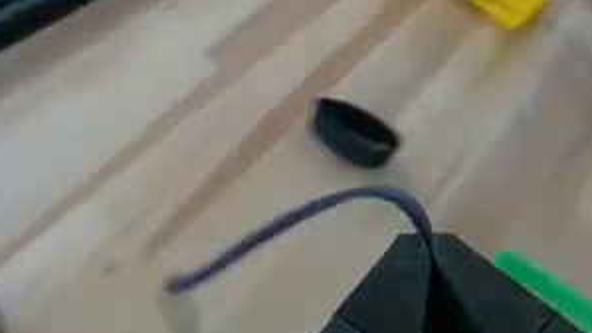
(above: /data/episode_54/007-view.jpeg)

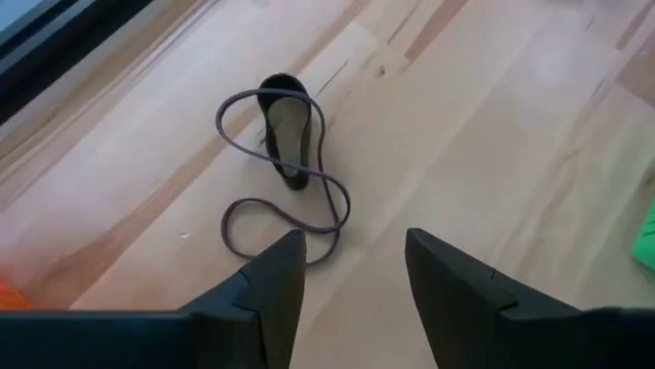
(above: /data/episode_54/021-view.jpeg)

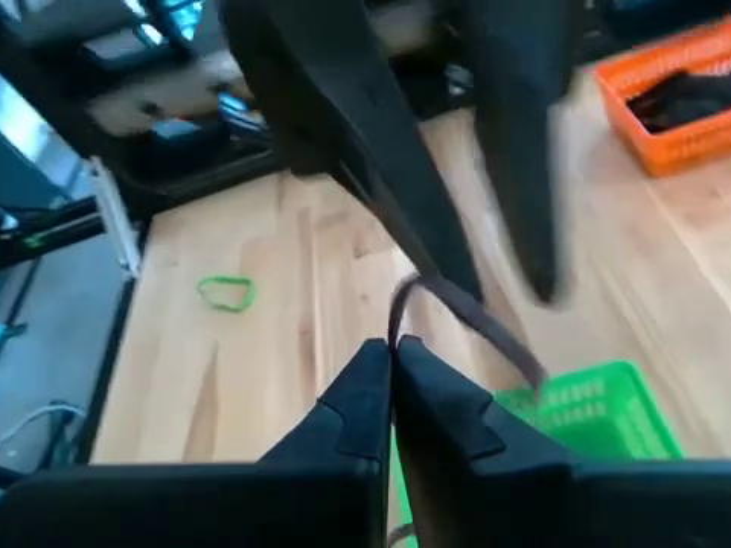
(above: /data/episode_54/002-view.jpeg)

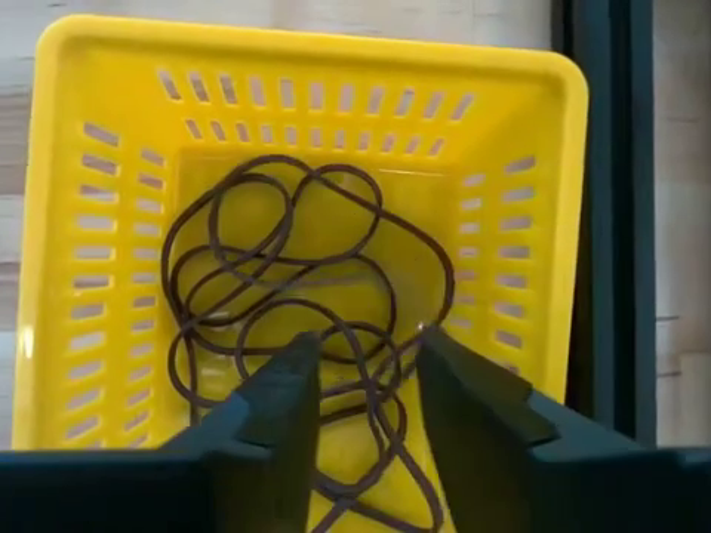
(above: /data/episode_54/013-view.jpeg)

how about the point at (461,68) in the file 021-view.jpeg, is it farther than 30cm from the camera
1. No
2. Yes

1. No

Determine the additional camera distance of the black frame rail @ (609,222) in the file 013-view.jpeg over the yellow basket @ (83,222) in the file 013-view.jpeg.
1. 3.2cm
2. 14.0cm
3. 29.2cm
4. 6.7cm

1. 3.2cm

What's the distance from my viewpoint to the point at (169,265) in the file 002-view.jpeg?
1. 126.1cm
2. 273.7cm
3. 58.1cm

3. 58.1cm

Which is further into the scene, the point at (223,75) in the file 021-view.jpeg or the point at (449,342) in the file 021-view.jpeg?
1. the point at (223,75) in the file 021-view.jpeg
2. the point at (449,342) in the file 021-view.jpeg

1. the point at (223,75) in the file 021-view.jpeg

